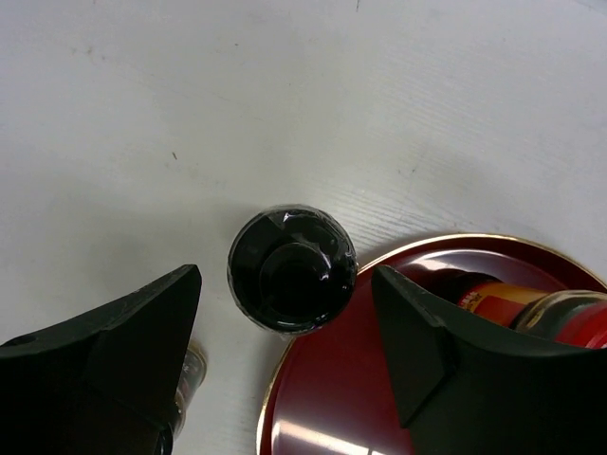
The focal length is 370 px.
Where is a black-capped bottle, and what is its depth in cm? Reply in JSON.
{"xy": [291, 261], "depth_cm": 14.8}
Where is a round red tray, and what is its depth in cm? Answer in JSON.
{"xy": [329, 402], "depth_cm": 26.9}
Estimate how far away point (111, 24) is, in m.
0.262
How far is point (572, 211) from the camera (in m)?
0.288
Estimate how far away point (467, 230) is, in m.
0.281
